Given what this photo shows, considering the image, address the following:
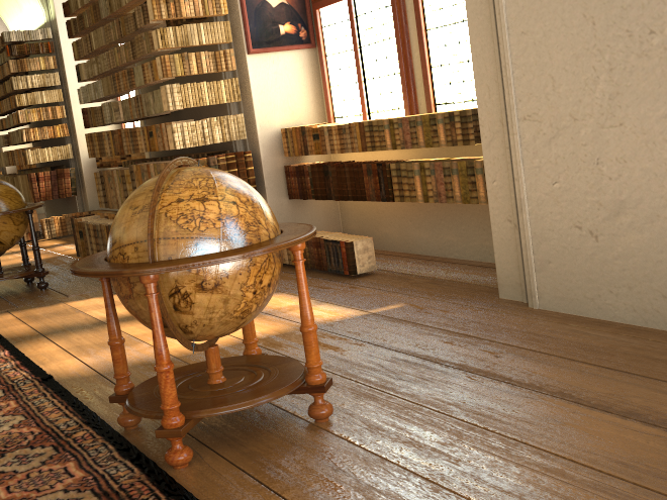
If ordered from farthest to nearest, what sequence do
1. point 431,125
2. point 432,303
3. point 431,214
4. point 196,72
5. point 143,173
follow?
point 143,173 > point 196,72 > point 431,214 > point 431,125 > point 432,303

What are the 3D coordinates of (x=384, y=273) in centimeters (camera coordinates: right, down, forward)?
(48, 22, 851)

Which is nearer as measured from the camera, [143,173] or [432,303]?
[432,303]

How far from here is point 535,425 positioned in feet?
13.7

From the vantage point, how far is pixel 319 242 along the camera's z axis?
8858 millimetres

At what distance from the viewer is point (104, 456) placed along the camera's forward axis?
450 centimetres

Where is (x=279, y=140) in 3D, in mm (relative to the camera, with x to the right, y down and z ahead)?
(-612, -1234, 10094)

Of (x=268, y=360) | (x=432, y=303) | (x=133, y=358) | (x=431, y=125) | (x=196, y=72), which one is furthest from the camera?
(x=196, y=72)

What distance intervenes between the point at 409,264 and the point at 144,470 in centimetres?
493

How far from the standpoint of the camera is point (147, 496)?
391cm

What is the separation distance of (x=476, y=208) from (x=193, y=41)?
3576 mm

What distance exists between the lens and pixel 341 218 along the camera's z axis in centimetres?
1055

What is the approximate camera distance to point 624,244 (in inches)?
219

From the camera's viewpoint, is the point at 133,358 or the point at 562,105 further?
the point at 133,358

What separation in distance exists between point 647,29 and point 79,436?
3.89 metres

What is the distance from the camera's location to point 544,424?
4.18 meters

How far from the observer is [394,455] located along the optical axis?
4.07 m

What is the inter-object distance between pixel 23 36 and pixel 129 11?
6296 millimetres

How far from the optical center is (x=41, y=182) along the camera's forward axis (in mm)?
16456

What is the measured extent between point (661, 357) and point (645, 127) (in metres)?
1.34

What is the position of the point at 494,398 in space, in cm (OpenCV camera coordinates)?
(83, 76, 463)

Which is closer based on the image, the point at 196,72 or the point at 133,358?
the point at 133,358

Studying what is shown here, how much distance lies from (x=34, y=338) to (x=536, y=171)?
4467 mm
